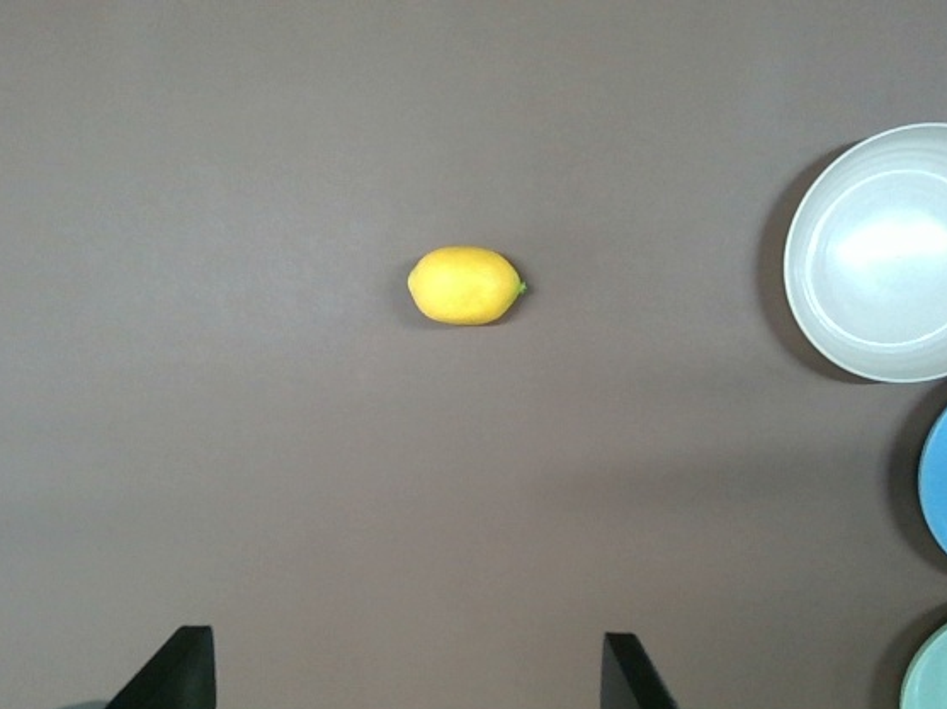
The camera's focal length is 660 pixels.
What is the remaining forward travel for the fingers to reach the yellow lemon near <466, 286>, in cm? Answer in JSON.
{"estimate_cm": 36}
